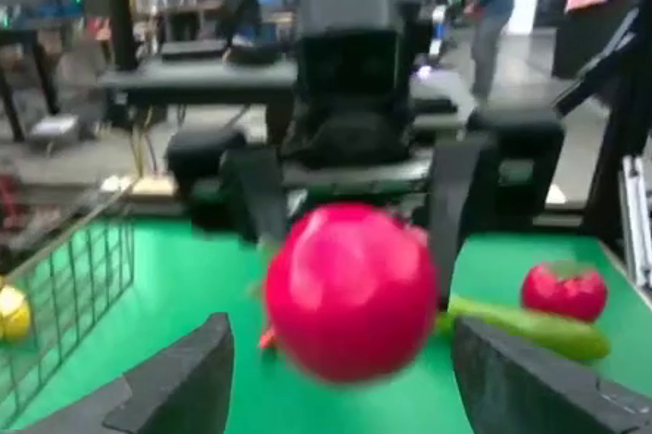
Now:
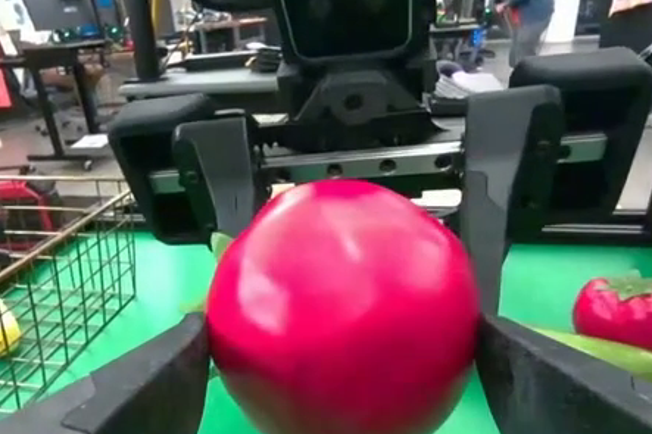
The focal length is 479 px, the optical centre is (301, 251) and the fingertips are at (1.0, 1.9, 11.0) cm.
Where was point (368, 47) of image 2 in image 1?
[363, 91]
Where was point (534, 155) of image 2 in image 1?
[480, 184]
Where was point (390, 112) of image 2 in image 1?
[378, 146]
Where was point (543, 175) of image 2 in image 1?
[487, 196]
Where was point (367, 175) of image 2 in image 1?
[361, 192]
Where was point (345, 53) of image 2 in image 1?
[345, 96]
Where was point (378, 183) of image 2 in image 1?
[371, 201]
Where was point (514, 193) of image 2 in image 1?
[465, 211]
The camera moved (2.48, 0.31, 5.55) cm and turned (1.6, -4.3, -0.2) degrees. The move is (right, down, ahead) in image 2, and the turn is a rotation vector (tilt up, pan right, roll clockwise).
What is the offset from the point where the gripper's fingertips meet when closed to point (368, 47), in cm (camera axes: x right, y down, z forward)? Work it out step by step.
Match in image 1: (363, 91)
Lens distortion: small
With the camera's turn undone = (363, 91) rotated by (-1.6, 4.3, 0.2) degrees = (400, 104)
Parallax in y = 104 - 47 = 57 px
Pixels from centre = 104 - 251 = -147 px
Depth = (focal length * move down - pixels from centre * move ahead) / parallax = (479 * 0.31 - (-147) * 5.55) / 57 = (148.49 - (-815.85)) / 57 = 964.34 / 57 = 16.9 cm
Right of the camera = (x - centre x) * depth / focal length = (368 - 301) * 16.9 / 479 = 2.4 cm
Down from the camera = (y - centre y) * depth / focal length = (47 - 251) * 16.9 / 479 = -7.2 cm
Offset = (right, down, depth) - fingertips = (2.4, -7.2, 16.9) - (1.0, 1.9, 11.0) = (1.4, -9.1, 5.9) cm
Would closing now pinch that exact spot? no
